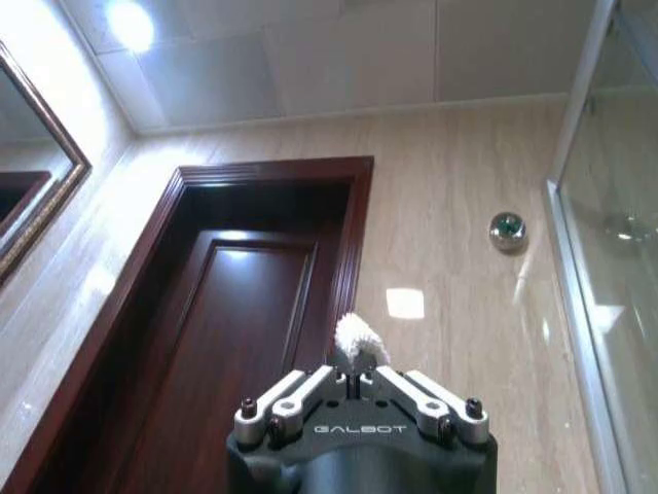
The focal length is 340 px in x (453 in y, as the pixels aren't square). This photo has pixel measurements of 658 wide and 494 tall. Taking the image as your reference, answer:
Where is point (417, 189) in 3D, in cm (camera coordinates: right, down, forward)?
(28.1, -14.7, 106.1)

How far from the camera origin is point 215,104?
1.436 meters

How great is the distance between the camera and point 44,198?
1294mm

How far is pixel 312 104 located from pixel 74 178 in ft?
3.249

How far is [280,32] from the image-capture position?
1.193 meters

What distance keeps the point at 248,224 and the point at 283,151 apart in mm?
254

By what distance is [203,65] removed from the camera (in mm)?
1341

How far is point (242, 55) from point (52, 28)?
0.750 m

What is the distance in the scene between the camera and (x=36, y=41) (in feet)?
4.085

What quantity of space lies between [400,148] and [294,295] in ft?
1.746

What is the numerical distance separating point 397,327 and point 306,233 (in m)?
0.495

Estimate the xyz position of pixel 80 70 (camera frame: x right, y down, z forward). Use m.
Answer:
(-1.048, -0.570, 1.395)

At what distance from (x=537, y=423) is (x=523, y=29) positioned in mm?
867

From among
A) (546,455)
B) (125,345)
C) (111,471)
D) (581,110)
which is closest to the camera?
(546,455)

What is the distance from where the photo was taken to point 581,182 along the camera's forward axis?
31.83 inches

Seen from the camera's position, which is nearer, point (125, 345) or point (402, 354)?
point (402, 354)

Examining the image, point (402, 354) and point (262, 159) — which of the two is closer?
point (402, 354)

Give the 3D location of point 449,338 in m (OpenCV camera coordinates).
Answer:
(0.289, 0.156, 0.800)

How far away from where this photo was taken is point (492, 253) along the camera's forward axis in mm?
887

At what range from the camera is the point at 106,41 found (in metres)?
1.373

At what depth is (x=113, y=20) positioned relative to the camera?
131.1 centimetres

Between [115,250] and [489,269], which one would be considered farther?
[115,250]

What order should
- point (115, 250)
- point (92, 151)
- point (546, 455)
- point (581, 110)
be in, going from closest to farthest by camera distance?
point (546, 455) < point (581, 110) < point (115, 250) < point (92, 151)
